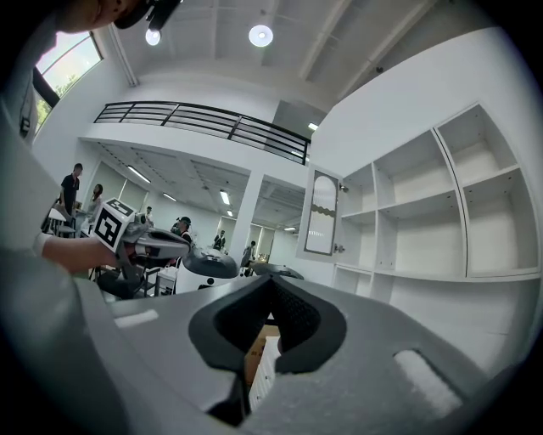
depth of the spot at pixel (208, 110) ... 6.6 feet.
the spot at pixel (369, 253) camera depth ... 2.5 feet.
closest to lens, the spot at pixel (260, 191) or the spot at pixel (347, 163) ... The spot at pixel (347, 163).
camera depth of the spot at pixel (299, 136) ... 7.7 feet.
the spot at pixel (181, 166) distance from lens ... 8.0 feet.
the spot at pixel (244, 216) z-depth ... 5.8 feet.
